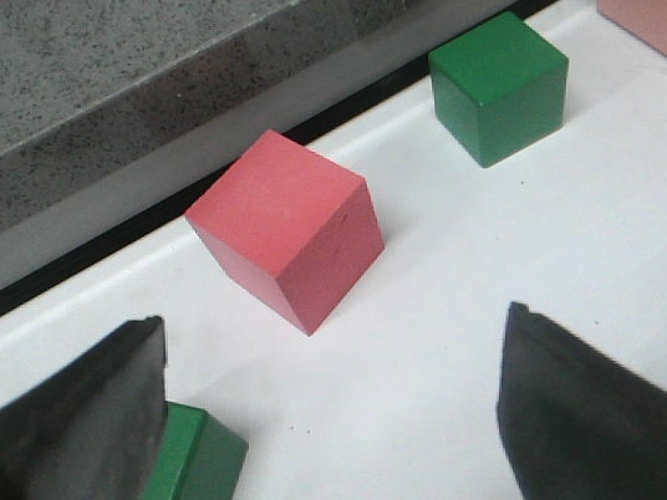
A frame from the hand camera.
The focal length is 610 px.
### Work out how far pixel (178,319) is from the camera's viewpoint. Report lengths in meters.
Close to 0.315 meters.

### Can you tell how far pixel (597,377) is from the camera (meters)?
Its depth is about 0.086 meters.

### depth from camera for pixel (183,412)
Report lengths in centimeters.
Roughly 23.4 centimeters.

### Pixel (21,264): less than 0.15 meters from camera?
nope

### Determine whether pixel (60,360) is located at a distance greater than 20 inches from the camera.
nope

